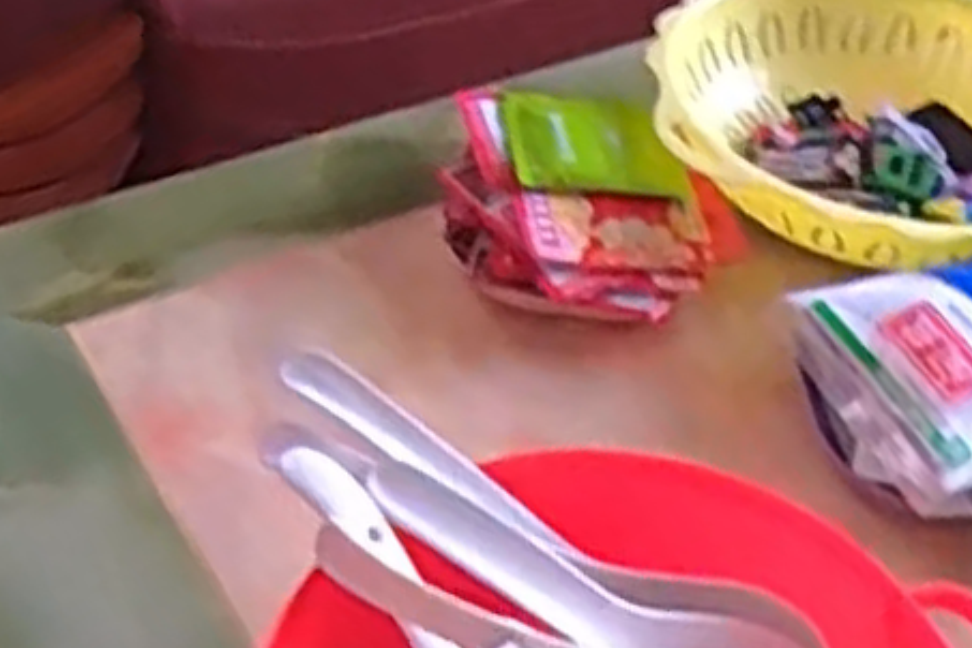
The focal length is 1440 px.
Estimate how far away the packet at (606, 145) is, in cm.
71.5
